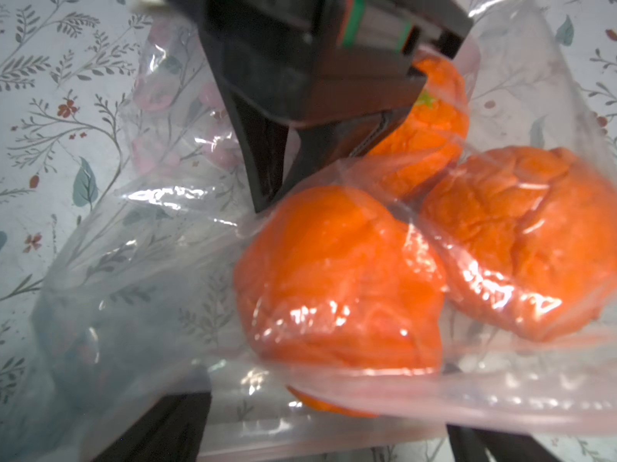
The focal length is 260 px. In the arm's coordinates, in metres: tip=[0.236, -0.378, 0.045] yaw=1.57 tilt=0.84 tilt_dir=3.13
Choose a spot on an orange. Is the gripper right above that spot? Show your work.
Orange: pixel (540, 226)
Spot straight below the gripper: (323, 368)
Offset right in the picture ≈ 0.067 m
Offset up in the picture ≈ 0.043 m
Picture right, in the arm's axes = (cos(yaw), sin(yaw)) = (cos(1.57), sin(1.57)) = (0.001, 1.000)
Picture up, in the arm's axes = (-sin(yaw), cos(yaw)) = (-1.000, 0.001)
Move = offset right × picture right + offset up × picture up = 0.067 × (0.001, 1.000) + 0.043 × (-1.000, 0.001) = (-0.043, 0.067) m
Target = tip + move = (0.236, -0.378) + (-0.043, 0.067) = (0.193, -0.311) m
Length of the move = √((-0.043)² + 0.067²) = 0.080 m
Lined up (within 0.02 m)? 0.080 ≥ 0.02, so no
